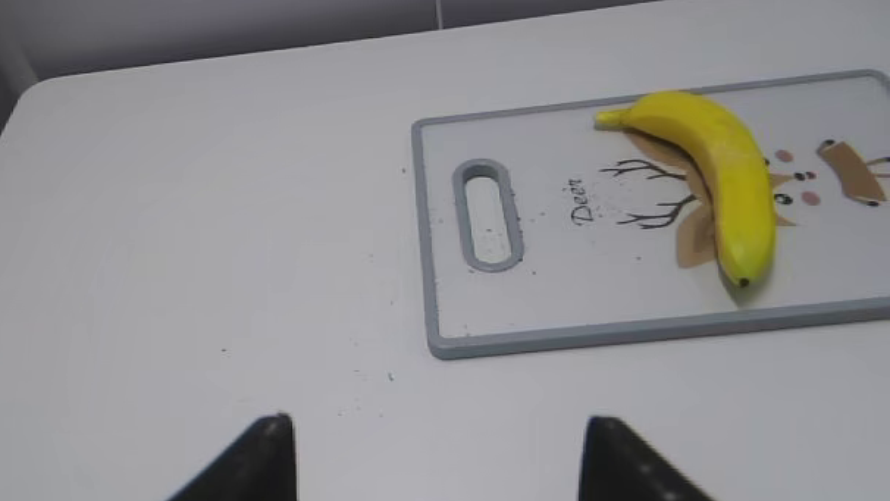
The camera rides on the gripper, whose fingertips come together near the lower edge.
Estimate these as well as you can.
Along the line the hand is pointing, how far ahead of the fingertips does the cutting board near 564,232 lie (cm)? 35.3 cm
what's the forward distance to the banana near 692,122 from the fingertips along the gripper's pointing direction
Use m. 0.396 m
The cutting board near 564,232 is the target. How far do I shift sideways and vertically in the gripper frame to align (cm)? Right: 9.0 cm, down: 6.8 cm
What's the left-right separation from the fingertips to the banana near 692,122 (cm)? Right: 17.8 cm
